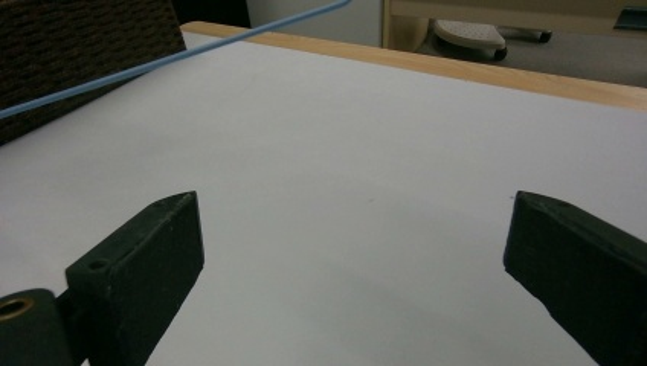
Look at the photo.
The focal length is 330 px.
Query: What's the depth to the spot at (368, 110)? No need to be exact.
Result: 36 centimeters
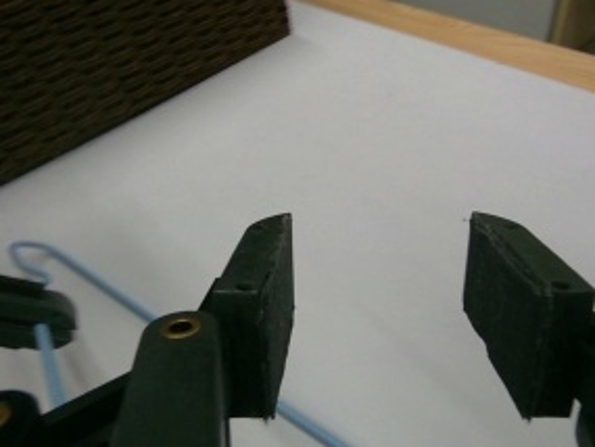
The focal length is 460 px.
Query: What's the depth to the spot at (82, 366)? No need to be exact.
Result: 26 centimeters
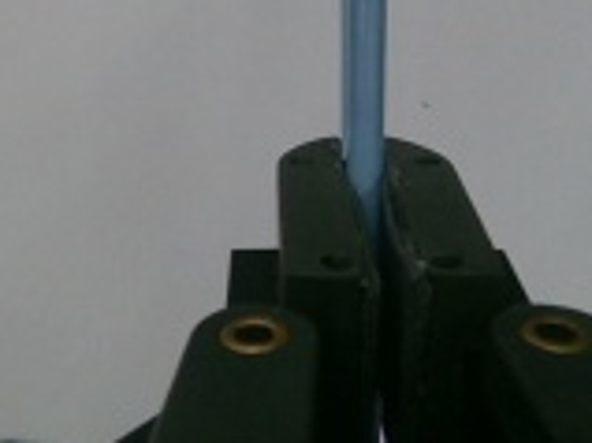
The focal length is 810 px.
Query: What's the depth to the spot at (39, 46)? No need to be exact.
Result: 31 centimeters
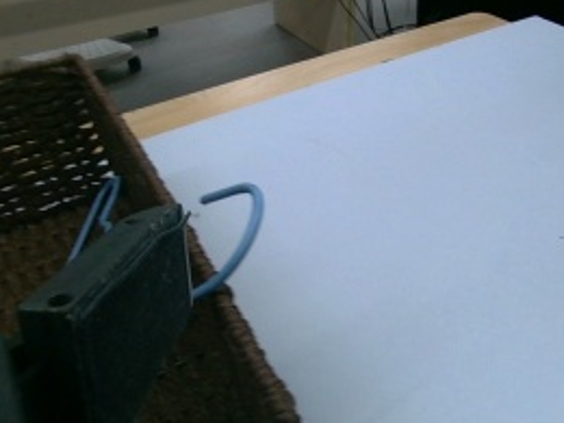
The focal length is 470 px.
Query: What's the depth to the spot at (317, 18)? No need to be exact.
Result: 180 centimeters
